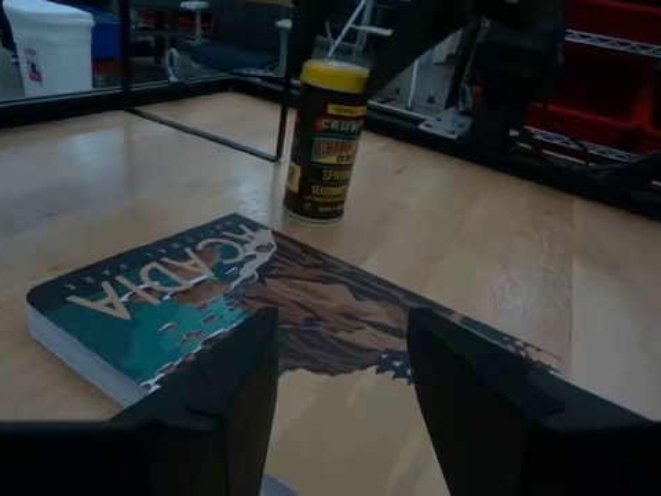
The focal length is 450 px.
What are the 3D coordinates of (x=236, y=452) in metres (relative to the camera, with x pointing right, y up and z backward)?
(-0.014, -0.030, -0.065)

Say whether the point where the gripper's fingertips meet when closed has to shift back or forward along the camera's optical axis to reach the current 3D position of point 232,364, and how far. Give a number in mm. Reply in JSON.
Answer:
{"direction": "back", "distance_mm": 36}

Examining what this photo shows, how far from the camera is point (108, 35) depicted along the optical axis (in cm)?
284.5

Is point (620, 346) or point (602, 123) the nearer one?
point (620, 346)

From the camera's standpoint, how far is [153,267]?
0.749 ft

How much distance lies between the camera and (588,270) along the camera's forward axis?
353 mm

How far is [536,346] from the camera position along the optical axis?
0.257 m

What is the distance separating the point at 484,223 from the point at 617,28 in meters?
1.316

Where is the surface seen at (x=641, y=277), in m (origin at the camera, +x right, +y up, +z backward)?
(0.242, -0.023, -0.361)

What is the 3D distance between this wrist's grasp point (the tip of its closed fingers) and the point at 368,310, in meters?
0.137

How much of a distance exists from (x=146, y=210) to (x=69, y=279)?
0.113 meters

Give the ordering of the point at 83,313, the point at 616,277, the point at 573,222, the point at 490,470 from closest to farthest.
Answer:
the point at 490,470
the point at 83,313
the point at 616,277
the point at 573,222

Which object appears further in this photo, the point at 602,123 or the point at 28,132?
the point at 602,123

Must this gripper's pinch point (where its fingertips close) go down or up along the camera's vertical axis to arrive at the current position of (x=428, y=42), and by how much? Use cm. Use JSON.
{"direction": "up", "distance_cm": 14.8}

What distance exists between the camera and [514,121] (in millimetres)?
526

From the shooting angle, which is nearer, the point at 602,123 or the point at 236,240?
the point at 236,240

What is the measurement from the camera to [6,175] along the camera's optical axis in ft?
1.011

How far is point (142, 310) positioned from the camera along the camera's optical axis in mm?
198

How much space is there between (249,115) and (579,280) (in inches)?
16.13

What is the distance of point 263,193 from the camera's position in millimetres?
366

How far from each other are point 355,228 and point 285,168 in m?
0.117

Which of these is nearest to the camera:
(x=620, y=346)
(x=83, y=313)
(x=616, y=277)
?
(x=83, y=313)

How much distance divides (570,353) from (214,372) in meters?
0.245

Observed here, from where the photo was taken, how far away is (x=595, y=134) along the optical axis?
1436 mm

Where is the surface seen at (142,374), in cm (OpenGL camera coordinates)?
(-7.2, -4.8, -16.6)

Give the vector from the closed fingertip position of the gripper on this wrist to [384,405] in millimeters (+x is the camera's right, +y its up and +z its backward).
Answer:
(19, -46, -78)

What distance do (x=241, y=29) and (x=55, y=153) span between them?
9.909ft
